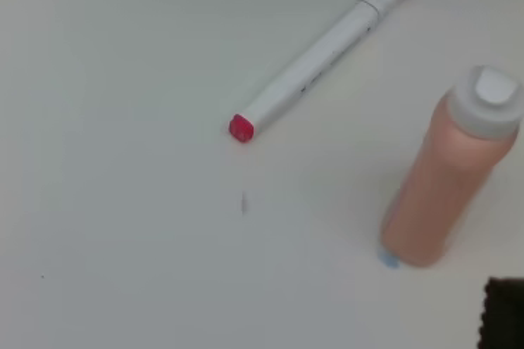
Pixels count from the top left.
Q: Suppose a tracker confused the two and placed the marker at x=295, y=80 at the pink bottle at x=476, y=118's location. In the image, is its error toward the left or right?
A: right
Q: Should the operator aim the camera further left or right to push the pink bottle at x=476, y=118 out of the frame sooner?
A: left
